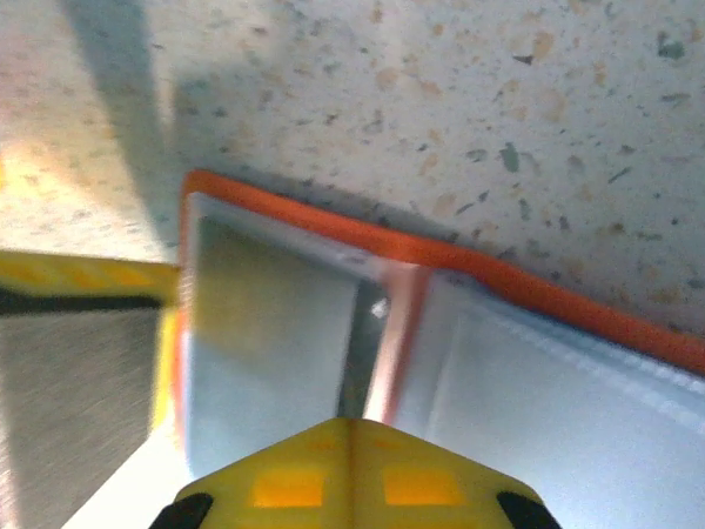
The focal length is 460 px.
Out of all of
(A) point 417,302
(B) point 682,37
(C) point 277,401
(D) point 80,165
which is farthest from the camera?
(D) point 80,165

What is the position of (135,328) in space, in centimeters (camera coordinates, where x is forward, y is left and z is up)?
(8.6, 4.1, -1.2)

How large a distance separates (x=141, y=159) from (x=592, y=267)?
4.48 inches

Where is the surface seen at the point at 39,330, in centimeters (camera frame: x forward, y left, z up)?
(6.7, 4.7, -1.0)

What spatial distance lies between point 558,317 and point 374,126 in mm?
50

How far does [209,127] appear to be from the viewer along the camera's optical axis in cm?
11.2

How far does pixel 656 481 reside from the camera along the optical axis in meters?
0.075

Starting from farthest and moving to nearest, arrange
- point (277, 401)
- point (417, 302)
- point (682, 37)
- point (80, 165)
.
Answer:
point (80, 165) > point (277, 401) > point (417, 302) > point (682, 37)

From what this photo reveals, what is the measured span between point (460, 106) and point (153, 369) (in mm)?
80

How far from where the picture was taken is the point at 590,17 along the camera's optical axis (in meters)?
0.071

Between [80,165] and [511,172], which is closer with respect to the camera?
[511,172]

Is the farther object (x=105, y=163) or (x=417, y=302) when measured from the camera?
(x=105, y=163)

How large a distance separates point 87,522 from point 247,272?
0.184 metres

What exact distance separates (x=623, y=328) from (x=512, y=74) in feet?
0.155

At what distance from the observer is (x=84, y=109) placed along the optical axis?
132mm

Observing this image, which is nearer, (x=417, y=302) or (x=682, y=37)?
(x=682, y=37)

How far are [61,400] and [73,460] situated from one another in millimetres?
16

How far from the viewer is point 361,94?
0.300 feet

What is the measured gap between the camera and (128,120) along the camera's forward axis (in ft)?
0.408

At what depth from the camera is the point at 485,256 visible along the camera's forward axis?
8.8cm

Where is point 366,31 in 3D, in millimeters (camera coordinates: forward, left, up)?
(88, -3, 44)

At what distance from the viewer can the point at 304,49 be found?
3.72 inches

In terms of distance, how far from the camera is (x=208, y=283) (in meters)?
0.119
